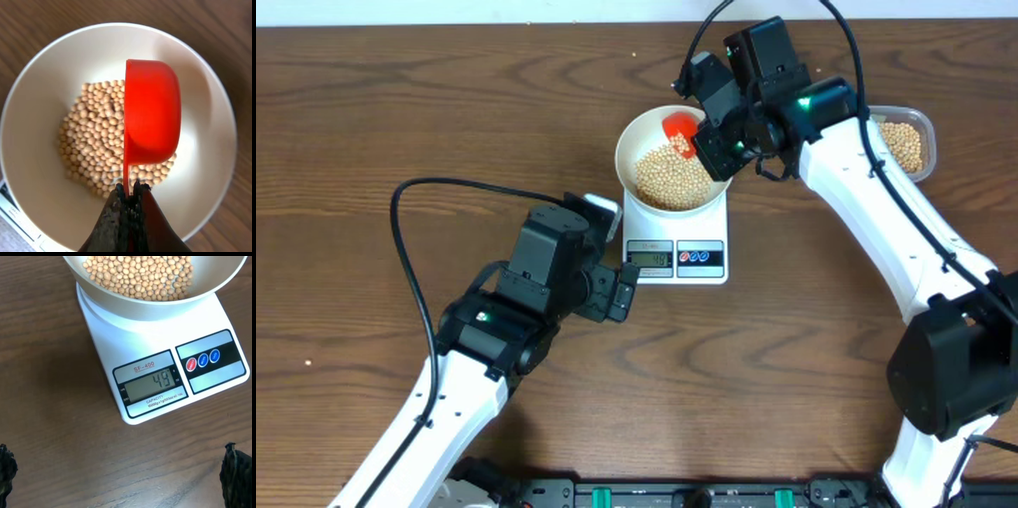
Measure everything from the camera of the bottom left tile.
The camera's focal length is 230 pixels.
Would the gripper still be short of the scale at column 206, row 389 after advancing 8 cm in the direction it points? Yes
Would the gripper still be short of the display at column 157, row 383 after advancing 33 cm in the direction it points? No
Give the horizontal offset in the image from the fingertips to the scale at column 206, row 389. Should be 9.4 cm to the right.
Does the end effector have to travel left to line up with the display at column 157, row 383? No
